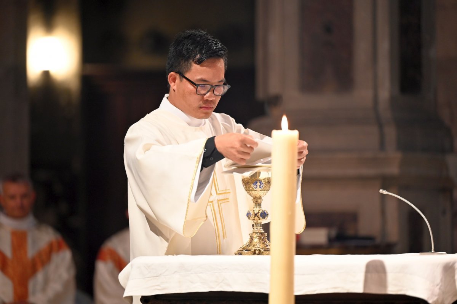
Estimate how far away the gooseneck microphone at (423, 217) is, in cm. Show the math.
Edge pixels: (379, 189), (446, 253)
Real span parallel to the image plane ≈ 30.3 cm
Span in the image = √((446 - 379)² + (253 - 189)²) = 93 px
Focal length ≈ 1600 px
Depth = focal length × real span / span in the image = 1600 × 30.3 / 93 = 521.3 cm
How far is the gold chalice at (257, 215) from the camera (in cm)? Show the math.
Edge pixels: (255, 172), (254, 255)
Real span parallel to the image plane ≈ 29.9 cm
Span in the image = √((255 - 254)² + (255 - 172)²) = 83 px
Depth = focal length × real span / span in the image = 1600 × 29.9 / 83 = 576.4 cm
